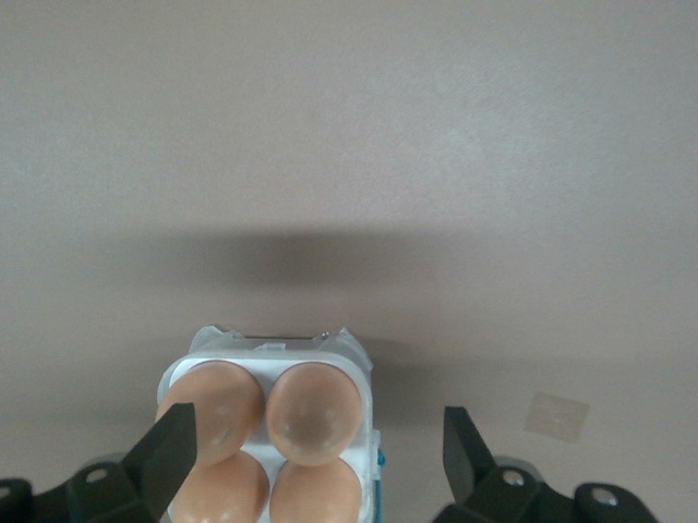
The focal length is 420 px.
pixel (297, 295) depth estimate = 9 inches.
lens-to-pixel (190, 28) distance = 8 inches.
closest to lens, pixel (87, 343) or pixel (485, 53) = Pixel (485, 53).
